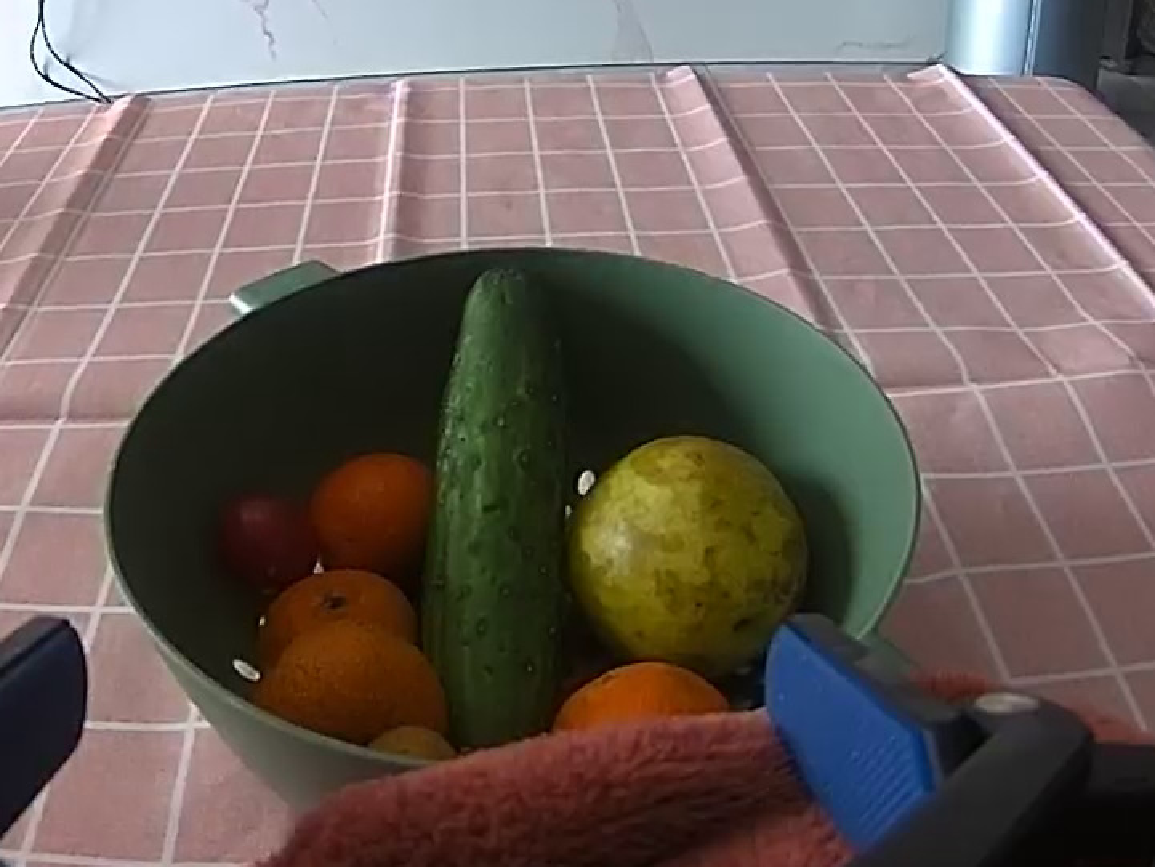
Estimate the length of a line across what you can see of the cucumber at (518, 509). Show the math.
Physical span ~ 3.4 cm
Edge pixels: (434, 503), (565, 513)
Span in pixels = sqrt((565 - 434)**2 + (513 - 503)**2) = 131 px
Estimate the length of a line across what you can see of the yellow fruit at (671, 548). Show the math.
Physical span ~ 6.1 cm
Edge pixels: (572, 525), (802, 579)
Span in pixels = sqrt((802 - 572)**2 + (579 - 525)**2) = 236 px
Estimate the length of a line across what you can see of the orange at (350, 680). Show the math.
Physical span ~ 4.0 cm
Edge pixels: (279, 657), (445, 712)
Span in pixels = sqrt((445 - 279)**2 + (712 - 657)**2) = 175 px
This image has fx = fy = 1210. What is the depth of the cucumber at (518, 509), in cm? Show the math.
Distance from the camera = focal length * physical span / span in pixels = 1210 * 3.4 / 131 = 31.4 cm
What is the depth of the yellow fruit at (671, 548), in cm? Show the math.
Distance from the camera = focal length * physical span / span in pixels = 1210 * 6.1 / 236 = 31.3 cm
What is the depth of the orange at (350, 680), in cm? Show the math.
Distance from the camera = focal length * physical span / span in pixels = 1210 * 4.0 / 175 = 27.7 cm
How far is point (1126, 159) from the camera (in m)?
0.594
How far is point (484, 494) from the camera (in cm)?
31.1
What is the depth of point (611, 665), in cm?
30.3
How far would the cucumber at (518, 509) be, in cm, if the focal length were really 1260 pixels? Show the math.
Distance from the camera = focal length * physical span / span in pixels = 1260 * 3.4 / 131 = 32.7 cm
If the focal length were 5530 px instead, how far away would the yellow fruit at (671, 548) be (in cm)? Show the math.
Distance from the camera = focal length * physical span / span in pixels = 5530 * 6.1 / 236 = 142.9 cm
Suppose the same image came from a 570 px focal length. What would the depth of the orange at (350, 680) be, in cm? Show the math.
Distance from the camera = focal length * physical span / span in pixels = 570 * 4.0 / 175 = 13.0 cm
